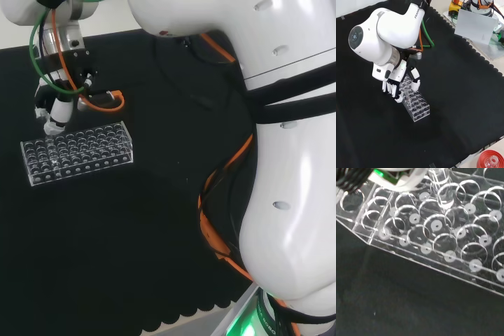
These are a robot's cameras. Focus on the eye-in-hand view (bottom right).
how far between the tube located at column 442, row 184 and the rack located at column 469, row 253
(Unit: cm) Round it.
6 cm
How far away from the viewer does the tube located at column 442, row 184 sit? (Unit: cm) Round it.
21 cm
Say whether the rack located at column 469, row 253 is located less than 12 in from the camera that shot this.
yep
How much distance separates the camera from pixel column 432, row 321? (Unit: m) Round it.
0.21 m
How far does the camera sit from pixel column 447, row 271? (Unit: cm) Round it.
22 cm
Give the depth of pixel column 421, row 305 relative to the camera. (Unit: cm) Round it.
22 cm
